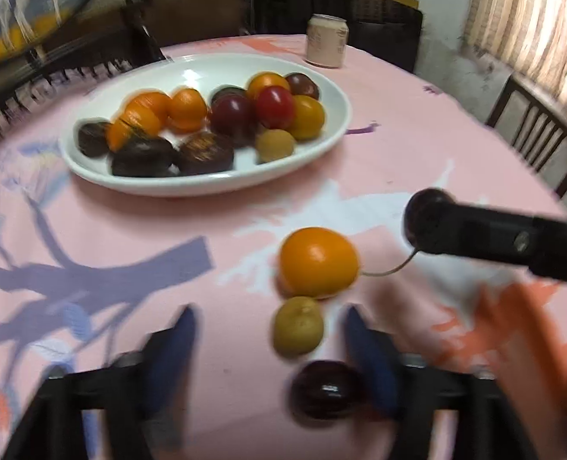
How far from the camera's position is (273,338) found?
10.8 centimetres

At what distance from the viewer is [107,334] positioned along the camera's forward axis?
0.339 feet

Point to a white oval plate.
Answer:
(326,141)

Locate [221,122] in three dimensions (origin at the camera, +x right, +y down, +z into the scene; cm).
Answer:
(-4.2, -7.5, 16.9)

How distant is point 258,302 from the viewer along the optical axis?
127 mm

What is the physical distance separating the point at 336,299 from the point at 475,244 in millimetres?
77

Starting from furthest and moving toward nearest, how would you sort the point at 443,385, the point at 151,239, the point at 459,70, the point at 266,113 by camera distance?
the point at 459,70 → the point at 266,113 → the point at 151,239 → the point at 443,385

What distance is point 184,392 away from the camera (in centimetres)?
9.5

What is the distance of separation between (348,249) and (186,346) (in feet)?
0.274

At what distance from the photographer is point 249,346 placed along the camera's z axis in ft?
0.368

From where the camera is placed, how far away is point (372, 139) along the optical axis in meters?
0.231

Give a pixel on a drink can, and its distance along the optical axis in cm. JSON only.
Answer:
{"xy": [327, 40], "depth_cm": 33.1}

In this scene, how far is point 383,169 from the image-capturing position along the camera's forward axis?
204mm

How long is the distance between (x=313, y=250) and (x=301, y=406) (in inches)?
2.60

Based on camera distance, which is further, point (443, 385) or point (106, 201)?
point (106, 201)

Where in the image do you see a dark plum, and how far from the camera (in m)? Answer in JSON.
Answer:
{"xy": [326, 390], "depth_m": 0.083}

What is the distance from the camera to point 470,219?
7.3cm

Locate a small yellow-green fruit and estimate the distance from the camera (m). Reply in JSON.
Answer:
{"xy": [298, 326], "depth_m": 0.100}

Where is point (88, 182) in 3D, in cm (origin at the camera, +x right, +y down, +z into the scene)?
(-14.8, -3.8, 16.0)

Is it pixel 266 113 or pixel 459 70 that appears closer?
pixel 266 113

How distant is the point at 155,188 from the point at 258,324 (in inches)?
3.38
